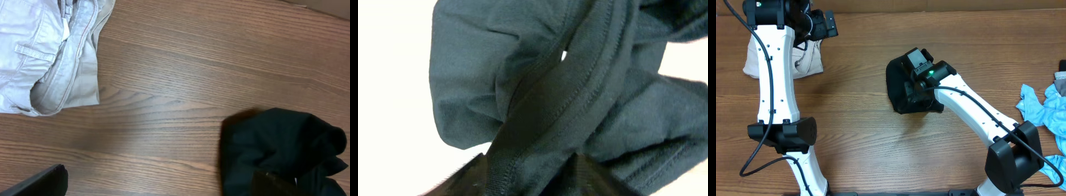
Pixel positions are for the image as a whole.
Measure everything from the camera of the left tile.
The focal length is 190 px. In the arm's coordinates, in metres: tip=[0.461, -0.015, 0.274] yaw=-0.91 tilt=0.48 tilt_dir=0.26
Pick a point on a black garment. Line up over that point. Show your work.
Black garment: pixel (278, 148)
Going straight down, the gripper lands at: (130, 122)
Offset right in the image ≈ 0.273 m
Offset up in the image ≈ -0.044 m
Image right, in the arm's axes = (cos(yaw), sin(yaw)) = (cos(-0.91), sin(-0.91)) = (0.614, -0.790)
Image up, in the arm's axes = (-sin(yaw), cos(yaw)) = (0.790, 0.614)
Move = offset right × image right + offset up × image up = 0.273 × (0.614, -0.790) + (-0.044) × (0.790, 0.614) = (0.133, -0.243) m
Goal = tip + move = (0.461, -0.015) + (0.133, -0.243) = (0.594, -0.258) m
Distance to move = √(0.133² + (-0.243)²) = 0.277 m
Lined up to begin with (within 0.02 m)? 0.277 ≥ 0.02, so no
